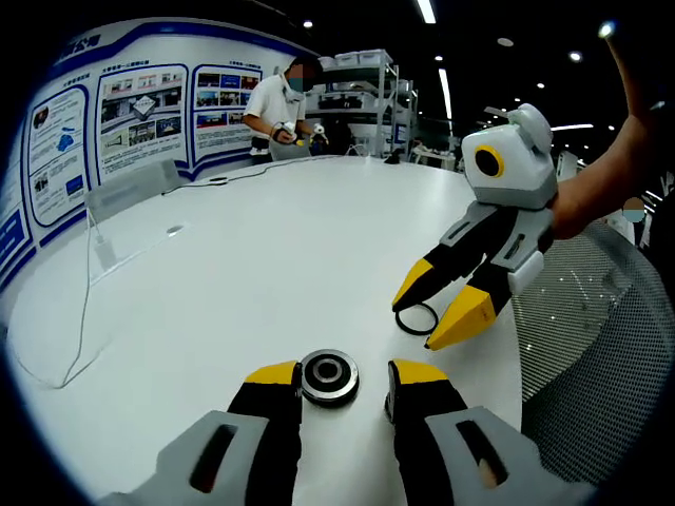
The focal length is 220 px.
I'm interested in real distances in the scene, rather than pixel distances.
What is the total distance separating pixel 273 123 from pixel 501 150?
1.489m

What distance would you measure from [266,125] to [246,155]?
1.333m

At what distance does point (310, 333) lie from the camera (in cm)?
18.7

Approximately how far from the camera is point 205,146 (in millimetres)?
1726

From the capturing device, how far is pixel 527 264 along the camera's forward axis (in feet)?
0.348

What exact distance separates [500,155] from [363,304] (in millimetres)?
183

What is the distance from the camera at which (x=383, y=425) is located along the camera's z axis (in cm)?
11.7

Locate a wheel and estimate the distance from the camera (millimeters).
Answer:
[329,375], 132 millimeters

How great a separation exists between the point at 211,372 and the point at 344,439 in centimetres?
11.4

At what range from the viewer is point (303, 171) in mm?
923

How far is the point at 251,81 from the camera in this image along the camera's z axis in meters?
1.795

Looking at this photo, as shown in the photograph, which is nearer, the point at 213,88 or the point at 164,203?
the point at 164,203

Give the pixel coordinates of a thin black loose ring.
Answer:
(419,319)

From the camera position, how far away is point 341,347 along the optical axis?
0.176 metres

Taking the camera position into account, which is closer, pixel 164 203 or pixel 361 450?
pixel 361 450

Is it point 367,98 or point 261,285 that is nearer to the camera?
point 261,285

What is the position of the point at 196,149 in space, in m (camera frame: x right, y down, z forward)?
(-1.442, -1.082, 1.657)

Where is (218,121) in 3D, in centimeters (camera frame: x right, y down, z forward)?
(-128.8, -142.3, 172.9)

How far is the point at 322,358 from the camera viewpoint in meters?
0.144
